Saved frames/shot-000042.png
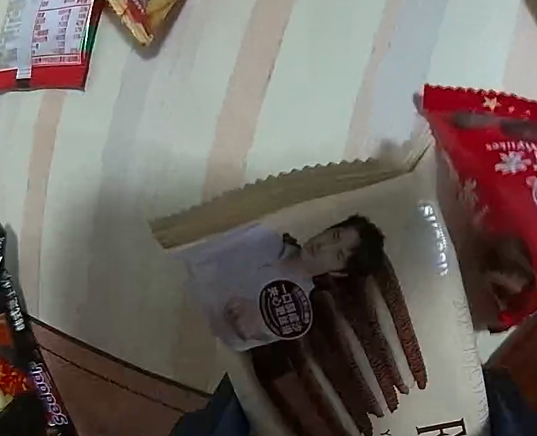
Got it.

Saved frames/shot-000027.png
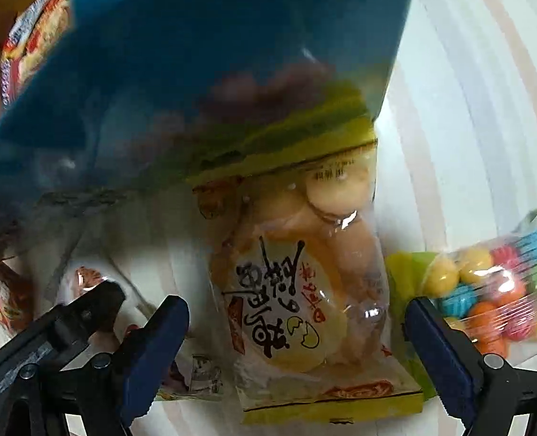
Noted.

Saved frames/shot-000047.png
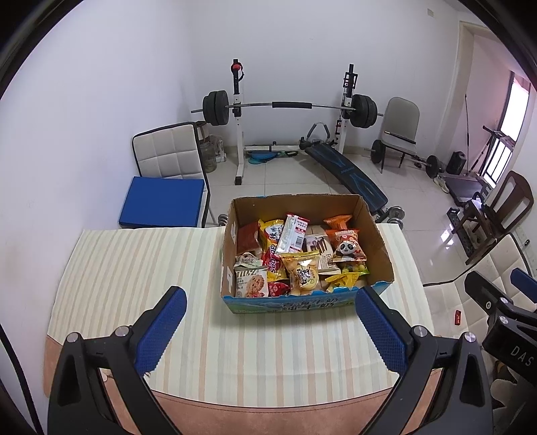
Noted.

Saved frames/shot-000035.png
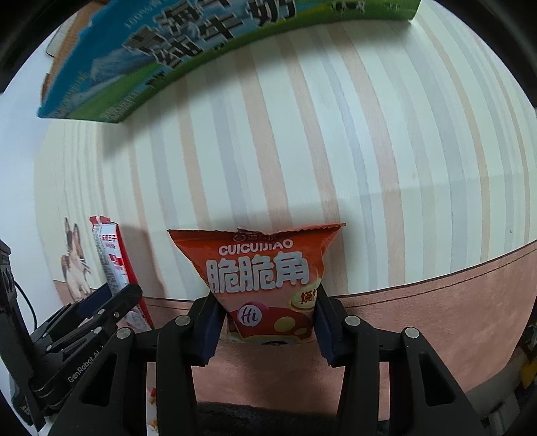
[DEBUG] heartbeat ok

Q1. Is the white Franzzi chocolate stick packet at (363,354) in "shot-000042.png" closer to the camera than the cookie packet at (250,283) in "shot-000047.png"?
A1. yep

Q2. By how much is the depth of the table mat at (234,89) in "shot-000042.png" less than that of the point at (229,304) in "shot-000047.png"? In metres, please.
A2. 0.24 metres

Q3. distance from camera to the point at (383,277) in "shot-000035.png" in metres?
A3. 0.11 metres

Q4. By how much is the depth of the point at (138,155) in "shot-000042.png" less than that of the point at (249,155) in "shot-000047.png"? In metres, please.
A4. 1.93 metres

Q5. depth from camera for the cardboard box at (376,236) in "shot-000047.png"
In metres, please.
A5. 0.42 metres

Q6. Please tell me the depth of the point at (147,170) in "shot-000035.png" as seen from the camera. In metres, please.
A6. 0.14 metres

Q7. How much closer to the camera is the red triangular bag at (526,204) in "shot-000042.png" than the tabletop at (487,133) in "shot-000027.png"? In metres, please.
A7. 0.03 metres

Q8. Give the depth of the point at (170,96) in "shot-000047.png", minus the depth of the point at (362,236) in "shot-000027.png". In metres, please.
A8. 1.07 metres

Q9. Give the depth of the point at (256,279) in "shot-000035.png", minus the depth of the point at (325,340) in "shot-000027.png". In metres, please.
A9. -0.02 metres

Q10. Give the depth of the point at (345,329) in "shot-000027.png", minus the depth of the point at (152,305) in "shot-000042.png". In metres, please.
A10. -0.03 metres

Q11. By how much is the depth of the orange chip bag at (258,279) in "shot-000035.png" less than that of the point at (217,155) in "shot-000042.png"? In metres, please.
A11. 0.03 metres

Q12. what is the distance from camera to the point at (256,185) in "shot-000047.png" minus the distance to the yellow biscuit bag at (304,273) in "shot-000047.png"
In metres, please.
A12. 1.40 metres

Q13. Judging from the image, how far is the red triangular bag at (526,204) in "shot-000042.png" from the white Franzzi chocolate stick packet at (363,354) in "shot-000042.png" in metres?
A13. 0.05 metres

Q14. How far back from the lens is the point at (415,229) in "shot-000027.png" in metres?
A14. 0.12 metres

